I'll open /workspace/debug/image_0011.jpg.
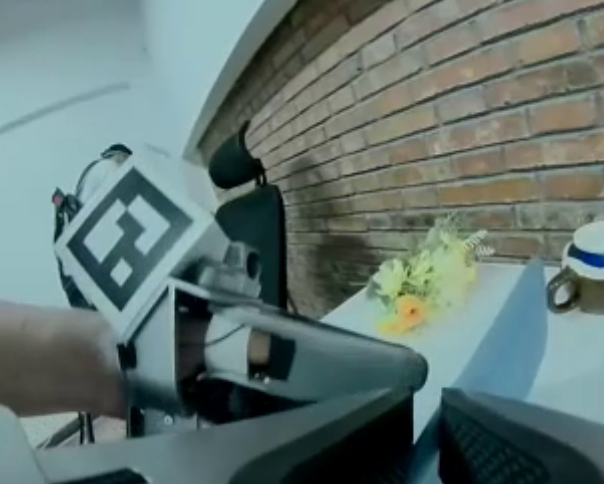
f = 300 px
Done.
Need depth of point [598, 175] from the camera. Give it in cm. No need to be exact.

31cm.

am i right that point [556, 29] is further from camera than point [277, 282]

No.

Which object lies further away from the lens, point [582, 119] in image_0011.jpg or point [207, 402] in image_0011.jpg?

Point [582, 119] in image_0011.jpg.

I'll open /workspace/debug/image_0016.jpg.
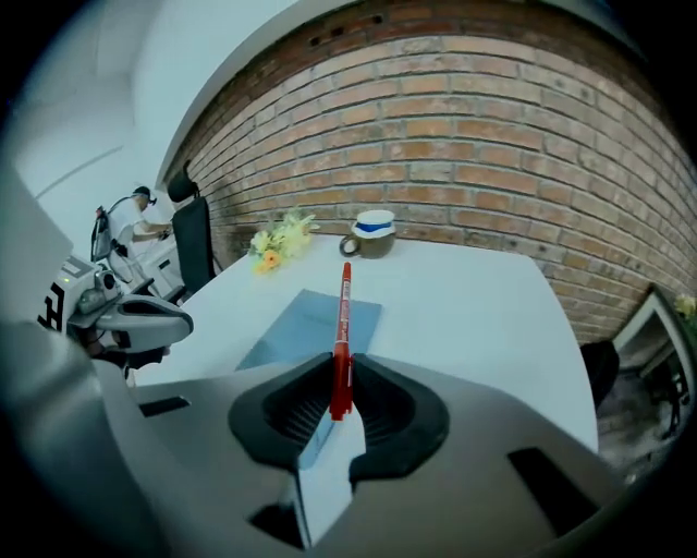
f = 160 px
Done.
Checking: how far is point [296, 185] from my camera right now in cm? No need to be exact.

58cm.

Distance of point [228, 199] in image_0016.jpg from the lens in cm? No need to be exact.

82cm.

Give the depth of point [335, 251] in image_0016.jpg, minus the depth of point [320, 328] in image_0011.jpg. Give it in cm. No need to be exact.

27cm.

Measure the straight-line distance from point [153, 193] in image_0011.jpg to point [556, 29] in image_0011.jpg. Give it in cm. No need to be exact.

53cm.

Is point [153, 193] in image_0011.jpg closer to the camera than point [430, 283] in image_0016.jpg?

Yes.

